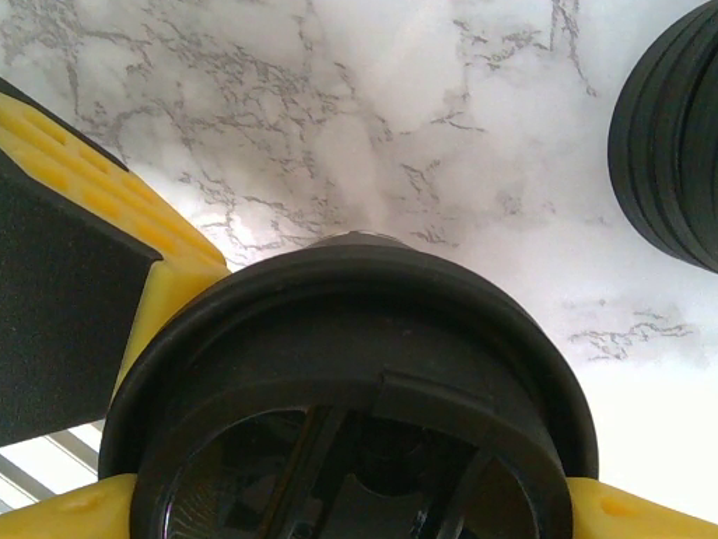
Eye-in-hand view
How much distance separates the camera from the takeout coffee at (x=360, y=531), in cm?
8.5 cm
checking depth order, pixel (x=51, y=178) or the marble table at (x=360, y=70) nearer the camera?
pixel (x=51, y=178)
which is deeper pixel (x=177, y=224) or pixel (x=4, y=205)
pixel (x=177, y=224)
